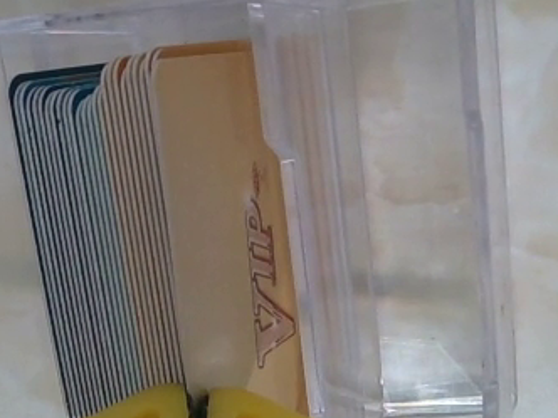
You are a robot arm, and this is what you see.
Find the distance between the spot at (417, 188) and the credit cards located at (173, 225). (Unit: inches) 3.5
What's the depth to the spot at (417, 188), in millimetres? 159
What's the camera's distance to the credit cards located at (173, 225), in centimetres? 8.3
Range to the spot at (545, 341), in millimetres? 169
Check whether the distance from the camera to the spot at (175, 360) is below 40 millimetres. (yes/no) no
